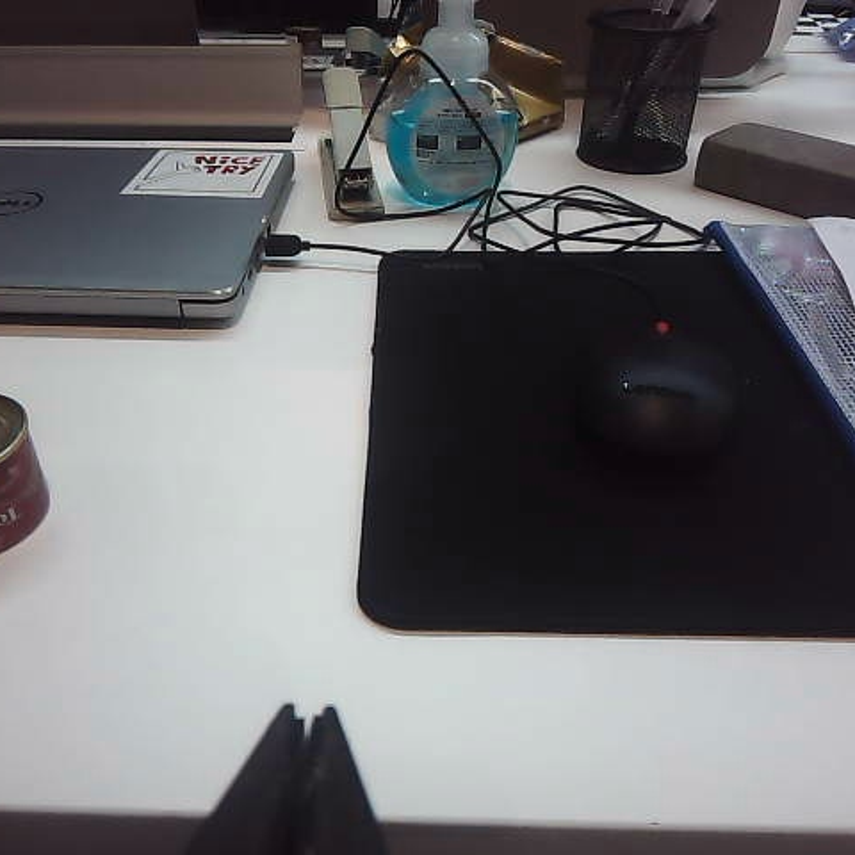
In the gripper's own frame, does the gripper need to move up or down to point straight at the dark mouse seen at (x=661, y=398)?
down
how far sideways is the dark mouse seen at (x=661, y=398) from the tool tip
11.2 cm to the right
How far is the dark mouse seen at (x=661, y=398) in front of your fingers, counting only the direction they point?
21.5 cm
